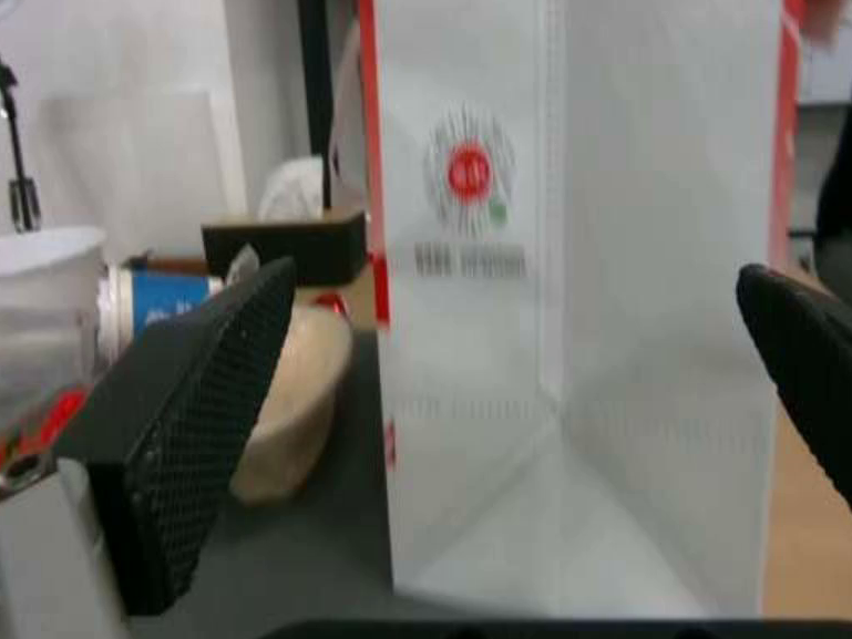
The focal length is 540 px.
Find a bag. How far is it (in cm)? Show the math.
Position in the image: (583, 49)
Edge pixels: (371, 238), (784, 238)
Size in the image = 784 − 371 = 413 px
Actual size ≈ 18.7 cm
Distance = focal length × actual size ÷ size in the image = 540 × 18.7 ÷ 413 = 24.5 cm
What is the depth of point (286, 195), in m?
0.833
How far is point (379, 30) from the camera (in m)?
0.255
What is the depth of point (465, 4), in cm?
24.7
